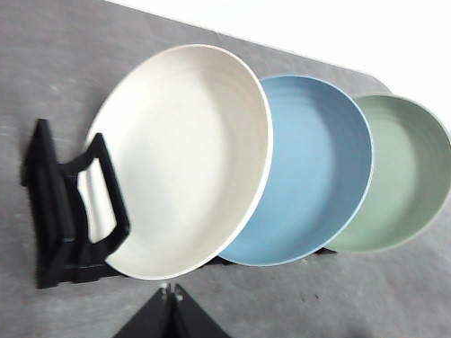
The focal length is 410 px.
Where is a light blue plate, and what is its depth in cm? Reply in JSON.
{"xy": [321, 170], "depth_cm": 39.7}
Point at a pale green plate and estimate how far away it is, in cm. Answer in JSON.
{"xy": [404, 199], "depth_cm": 47.6}
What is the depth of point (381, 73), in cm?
100.4
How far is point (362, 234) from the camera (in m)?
0.49
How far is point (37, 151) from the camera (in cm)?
34.9
